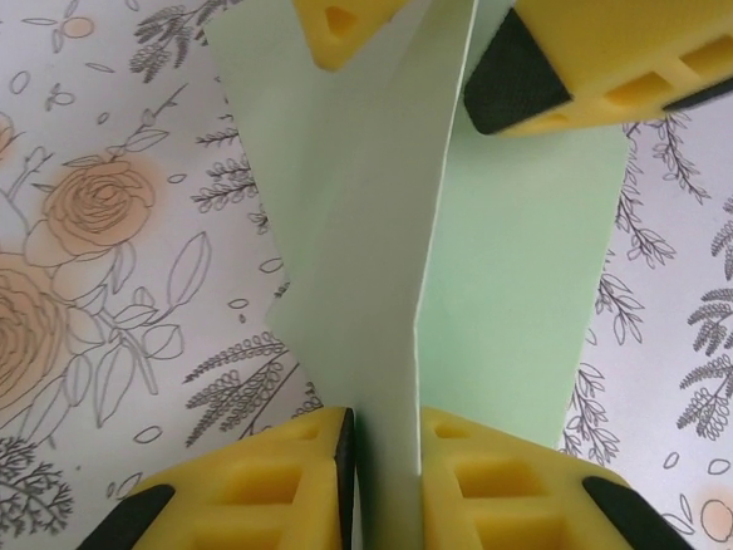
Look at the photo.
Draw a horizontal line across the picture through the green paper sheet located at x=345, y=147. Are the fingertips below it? yes
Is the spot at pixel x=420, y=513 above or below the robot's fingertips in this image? below
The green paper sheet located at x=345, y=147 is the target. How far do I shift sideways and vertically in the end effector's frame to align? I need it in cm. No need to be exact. 1 cm left / 4 cm up
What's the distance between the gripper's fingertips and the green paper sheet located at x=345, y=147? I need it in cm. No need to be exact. around 7 cm
